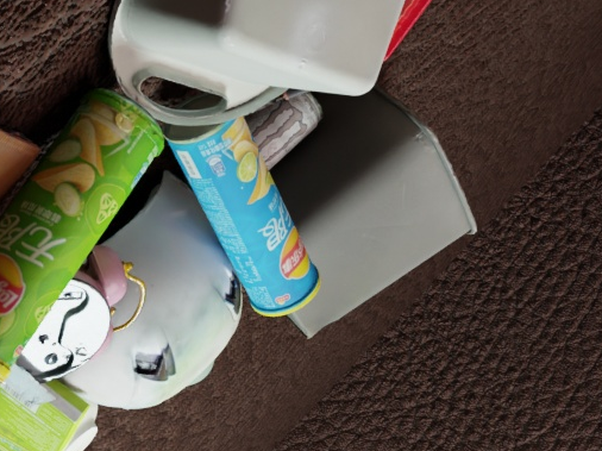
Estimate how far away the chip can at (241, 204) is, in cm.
97.0
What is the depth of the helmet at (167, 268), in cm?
105.6
